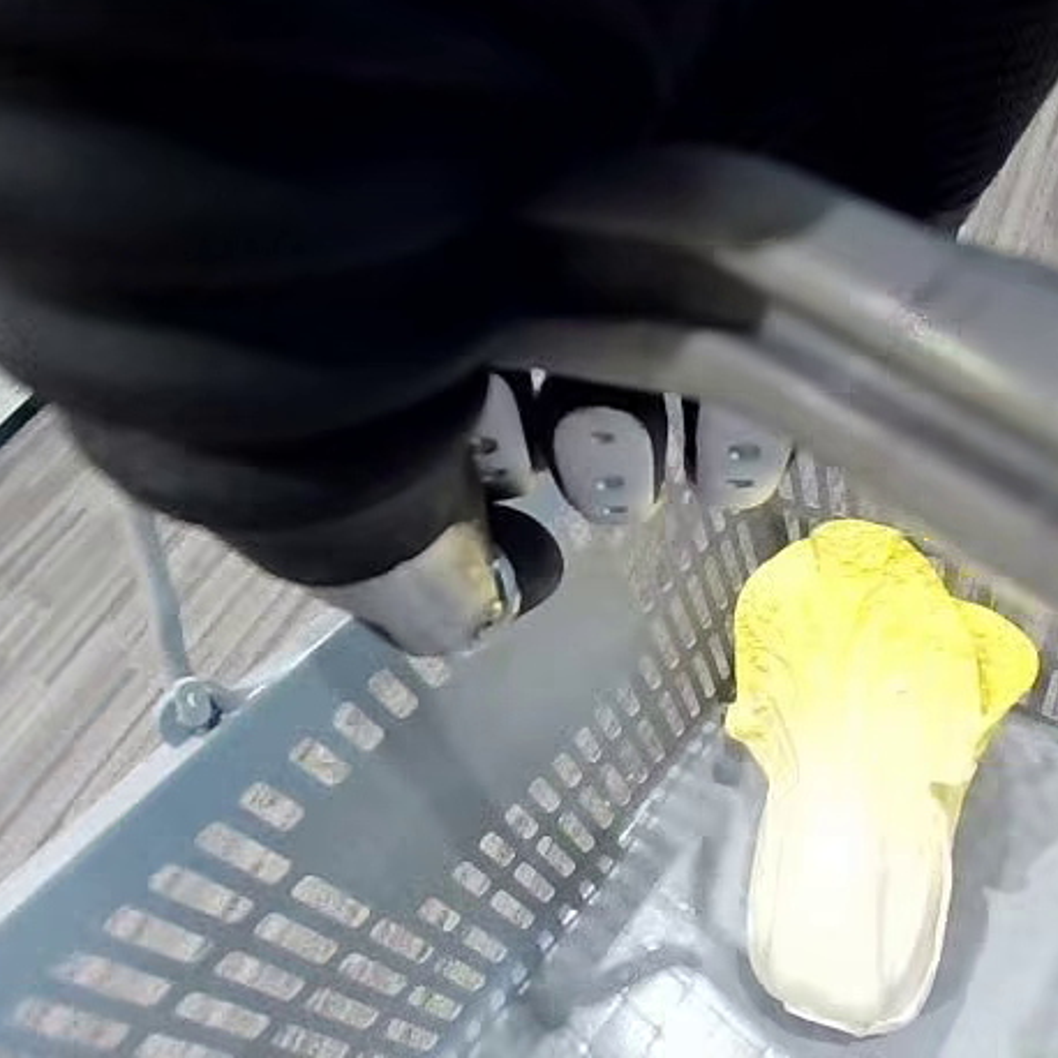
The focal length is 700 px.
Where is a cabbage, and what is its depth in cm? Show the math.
Pixel: (858, 733)
Edge pixels: (767, 990), (918, 549)
Size in the image = sqrt((918 - 767)^2 + (990 - 549)^2) = 466 px
Physical size ≈ 17.4 cm
Distance = focal length * physical size / size in the image = 700 * 17.4 / 466 = 26.1 cm
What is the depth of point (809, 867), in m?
0.251
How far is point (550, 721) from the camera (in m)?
0.253
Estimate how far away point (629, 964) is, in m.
0.283
